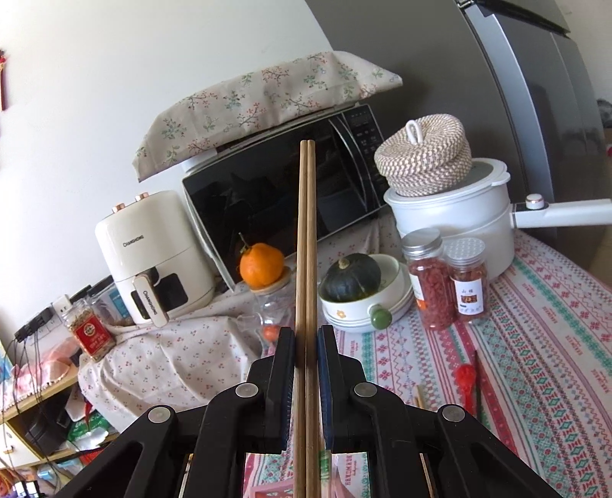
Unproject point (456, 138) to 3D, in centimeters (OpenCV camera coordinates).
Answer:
(21.8, -17.3, 34.0)

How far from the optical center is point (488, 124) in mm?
483

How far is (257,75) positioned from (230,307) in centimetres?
50.3

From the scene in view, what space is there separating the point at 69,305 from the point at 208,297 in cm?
51.5

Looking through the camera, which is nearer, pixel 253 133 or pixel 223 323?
pixel 253 133

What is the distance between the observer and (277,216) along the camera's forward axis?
575mm

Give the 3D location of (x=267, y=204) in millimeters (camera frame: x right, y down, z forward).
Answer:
(-81, -109, 561)

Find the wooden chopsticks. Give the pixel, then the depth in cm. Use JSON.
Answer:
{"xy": [306, 268], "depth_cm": 13.3}

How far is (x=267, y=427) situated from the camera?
6.6cm

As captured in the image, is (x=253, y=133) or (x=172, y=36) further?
(x=172, y=36)

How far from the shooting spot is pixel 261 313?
49.4 centimetres

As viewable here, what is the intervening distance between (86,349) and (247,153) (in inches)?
23.84

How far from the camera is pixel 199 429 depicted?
6.3cm

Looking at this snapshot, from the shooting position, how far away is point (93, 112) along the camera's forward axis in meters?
0.650

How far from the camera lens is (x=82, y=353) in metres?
0.540

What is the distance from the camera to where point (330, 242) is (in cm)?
64.5

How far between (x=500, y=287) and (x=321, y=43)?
1.003m

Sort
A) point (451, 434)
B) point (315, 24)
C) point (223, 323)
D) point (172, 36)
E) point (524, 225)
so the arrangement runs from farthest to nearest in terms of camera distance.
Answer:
point (315, 24)
point (172, 36)
point (223, 323)
point (524, 225)
point (451, 434)
